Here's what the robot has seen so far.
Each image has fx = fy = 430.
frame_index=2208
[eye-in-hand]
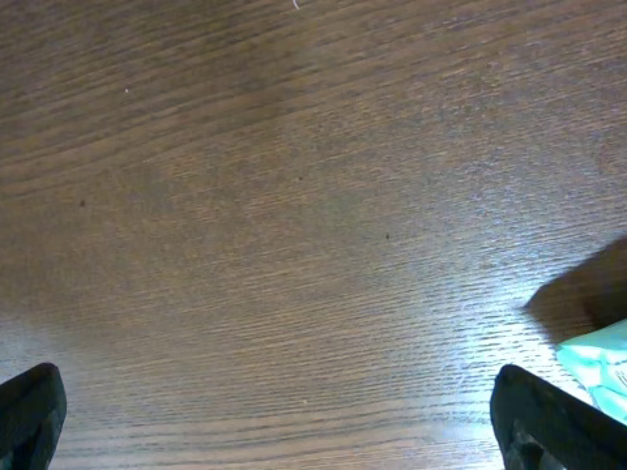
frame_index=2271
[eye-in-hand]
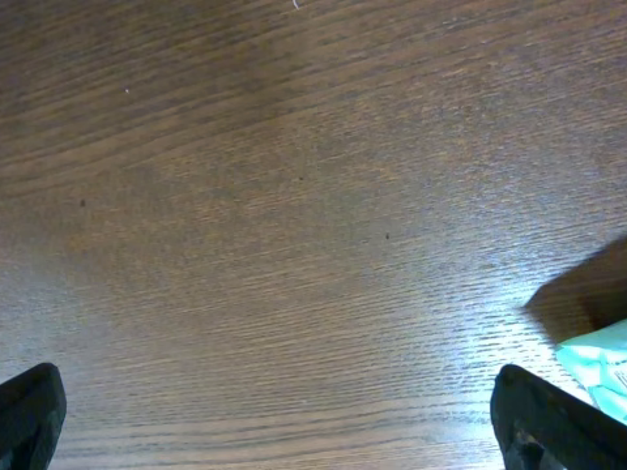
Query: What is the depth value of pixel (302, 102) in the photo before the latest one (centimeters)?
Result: 17.4 cm
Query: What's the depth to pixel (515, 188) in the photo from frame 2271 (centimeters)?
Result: 18.0 cm
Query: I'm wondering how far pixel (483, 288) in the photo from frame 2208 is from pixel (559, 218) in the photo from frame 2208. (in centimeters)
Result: 4.1 cm
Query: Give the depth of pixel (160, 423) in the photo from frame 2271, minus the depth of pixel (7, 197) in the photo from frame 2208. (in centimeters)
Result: 3.3 cm
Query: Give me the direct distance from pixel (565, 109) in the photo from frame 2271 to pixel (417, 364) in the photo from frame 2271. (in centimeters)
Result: 12.4 cm
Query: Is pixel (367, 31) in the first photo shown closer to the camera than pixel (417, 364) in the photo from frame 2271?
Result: Yep
